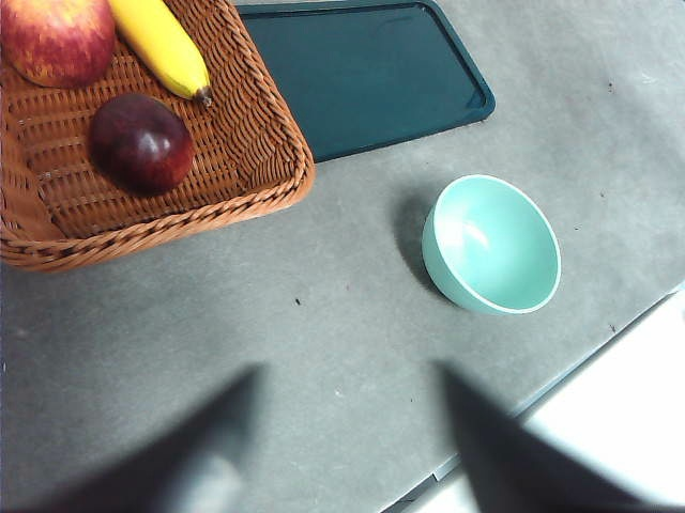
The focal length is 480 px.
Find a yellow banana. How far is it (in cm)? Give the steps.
Position in the image: (162, 44)
Endpoints: (145, 63), (186, 32)
Size in pixels = √((186 − 145)² + (63 − 32)²) = 51 px
True size ≈ 3.7 cm
Depth = focal length × true size / size in pixels = 480 × 3.7 / 51 = 34.8 cm
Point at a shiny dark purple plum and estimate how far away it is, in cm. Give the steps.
Position in the image: (140, 142)
Endpoints: (110, 180), (170, 109)
Size in pixels = √((170 − 110)² + (180 − 109)²) = 93 px
True size ≈ 5.8 cm
Depth = focal length × true size / size in pixels = 480 × 5.8 / 93 = 29.9 cm
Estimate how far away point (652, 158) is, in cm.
62.5
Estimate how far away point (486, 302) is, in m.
0.360
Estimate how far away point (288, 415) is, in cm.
32.7
